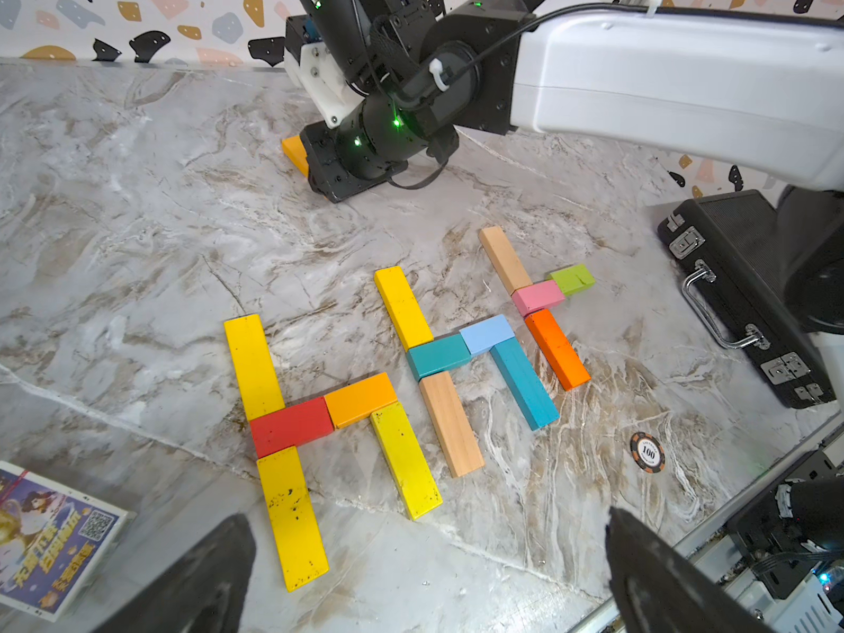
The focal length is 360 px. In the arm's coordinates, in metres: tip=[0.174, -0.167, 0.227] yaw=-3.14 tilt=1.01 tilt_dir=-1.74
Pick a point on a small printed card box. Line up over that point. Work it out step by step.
Small printed card box: pixel (19, 539)
Spot straight below the gripper: (351, 541)
Offset right in the image ≈ -0.206 m
Offset up in the image ≈ 0.000 m
Image right, in the arm's axes = (cos(yaw), sin(yaw)) = (cos(-3.14), sin(-3.14)) = (-1.000, -0.002)
Image up, in the arm's axes = (-sin(yaw), cos(yaw)) = (0.002, -1.000)
Move = offset right × image right + offset up × image up = -0.206 × (-1.000, -0.002) + 0.000 × (0.002, -1.000) = (0.206, 0.000) m
Target = tip + move = (0.174, -0.167) + (0.206, 0.000) = (0.380, -0.167) m
Distance to move = √(0.206² + 0.000²) = 0.206 m
Lined up already (within 0.02 m)? 0.206 ≥ 0.02, so no
